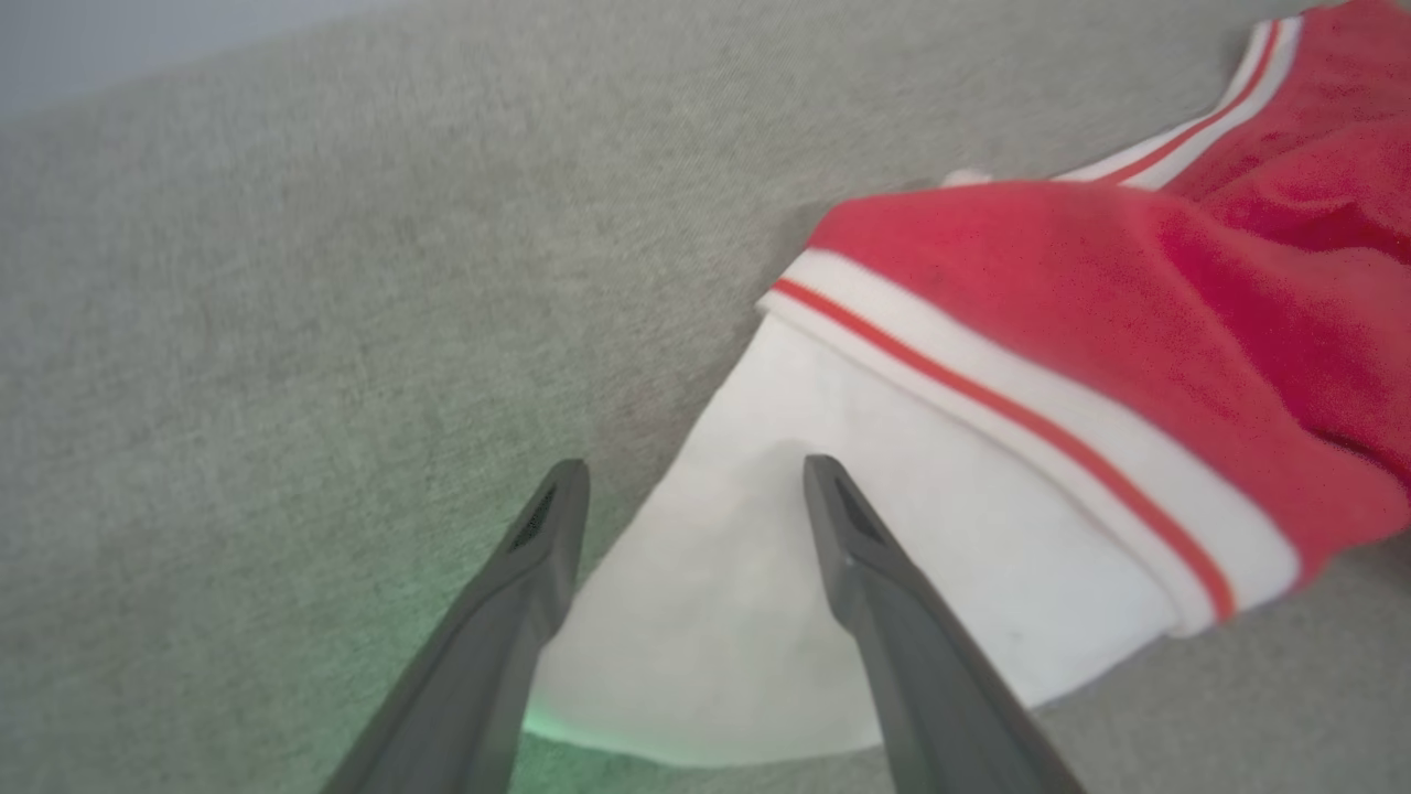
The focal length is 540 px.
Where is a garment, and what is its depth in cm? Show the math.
Position in the image: (1085, 356)
Endpoints: (893, 195), (1098, 674)
Size in pixels = √((1098 − 893)² + (674 − 195)²) = 521 px
Real size ≈ 11.3 cm
Depth = focal length × real size ÷ size in pixels = 540 × 11.3 ÷ 521 = 11.7 cm
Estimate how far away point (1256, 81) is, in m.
0.17
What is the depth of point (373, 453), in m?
0.12
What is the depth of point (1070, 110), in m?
0.16
